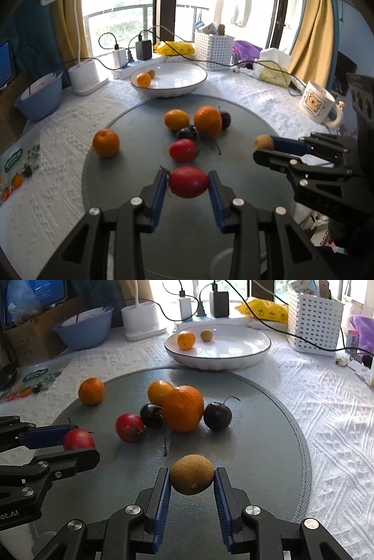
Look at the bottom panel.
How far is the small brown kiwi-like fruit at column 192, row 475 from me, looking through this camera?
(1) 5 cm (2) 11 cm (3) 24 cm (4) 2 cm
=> 2
